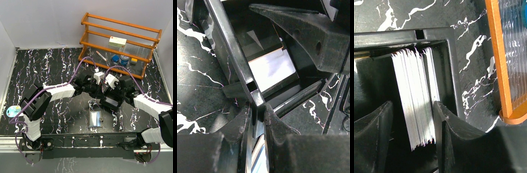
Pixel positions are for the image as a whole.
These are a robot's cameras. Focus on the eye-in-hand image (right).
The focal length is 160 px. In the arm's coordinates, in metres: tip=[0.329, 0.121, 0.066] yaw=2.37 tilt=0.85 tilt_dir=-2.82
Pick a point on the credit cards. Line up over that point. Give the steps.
Credit cards: at (412, 79)
Spot straight below the gripper: (412, 104)
Error right in the picture ~ -0.006 m
Error up in the picture ~ 0.025 m
Picture right, in the arm's axes = (cos(yaw), sin(yaw)) = (cos(2.37), sin(2.37)) = (-0.717, 0.697)
Picture up, in the arm's axes = (-sin(yaw), cos(yaw)) = (-0.697, -0.717)
Move = error right * picture right + error up * picture up = -0.006 * (-0.717, 0.697) + 0.025 * (-0.697, -0.717) = (-0.013, -0.022) m
New position = tip + move = (0.329, 0.121) + (-0.013, -0.022) = (0.316, 0.099) m
Distance to move = sqrt((-0.013)**2 + (-0.022)**2) = 0.026 m
Already lined up (within 0.02 m)? 0.026 >= 0.02, so no
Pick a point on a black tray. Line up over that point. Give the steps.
Black tray: at (374, 38)
Spot straight below the gripper: (412, 104)
Error right in the picture ~ -0.038 m
Error up in the picture ~ 0.054 m
Picture right, in the arm's axes = (cos(yaw), sin(yaw)) = (cos(2.37), sin(2.37)) = (-0.717, 0.697)
Picture up, in the arm's axes = (-sin(yaw), cos(yaw)) = (-0.697, -0.717)
Move = error right * picture right + error up * picture up = -0.038 * (-0.717, 0.697) + 0.054 * (-0.697, -0.717) = (-0.010, -0.065) m
New position = tip + move = (0.329, 0.121) + (-0.010, -0.065) = (0.319, 0.056) m
Distance to move = sqrt((-0.010)**2 + (-0.065)**2) = 0.066 m
Already lined up (within 0.02 m)? 0.066 >= 0.02, so no
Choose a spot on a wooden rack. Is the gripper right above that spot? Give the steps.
Wooden rack: at (495, 49)
Spot straight below the gripper: (412, 104)
Error right in the picture ~ 0.154 m
Error up in the picture ~ 0.055 m
Picture right, in the arm's axes = (cos(yaw), sin(yaw)) = (cos(2.37), sin(2.37)) = (-0.717, 0.697)
Picture up, in the arm's axes = (-sin(yaw), cos(yaw)) = (-0.697, -0.717)
Move = error right * picture right + error up * picture up = 0.154 * (-0.717, 0.697) + 0.055 * (-0.697, -0.717) = (-0.149, 0.068) m
New position = tip + move = (0.329, 0.121) + (-0.149, 0.068) = (0.180, 0.189) m
Distance to move = sqrt((-0.149)**2 + 0.068**2) = 0.164 m
Lined up (within 0.02 m)? 0.164 >= 0.02, so no
